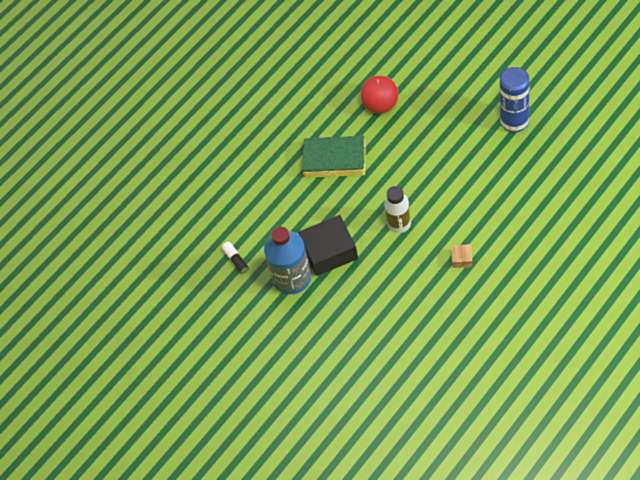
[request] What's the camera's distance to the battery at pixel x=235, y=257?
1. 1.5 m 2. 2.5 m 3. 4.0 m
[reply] 2. 2.5 m
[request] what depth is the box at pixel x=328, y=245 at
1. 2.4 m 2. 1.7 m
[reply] 1. 2.4 m
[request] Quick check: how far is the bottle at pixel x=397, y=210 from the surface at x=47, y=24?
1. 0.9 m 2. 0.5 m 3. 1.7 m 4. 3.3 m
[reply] 1. 0.9 m
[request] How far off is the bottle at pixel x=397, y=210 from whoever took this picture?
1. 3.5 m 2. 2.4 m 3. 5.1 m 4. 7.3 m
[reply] 2. 2.4 m
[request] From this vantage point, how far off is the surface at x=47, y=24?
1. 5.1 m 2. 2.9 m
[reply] 2. 2.9 m
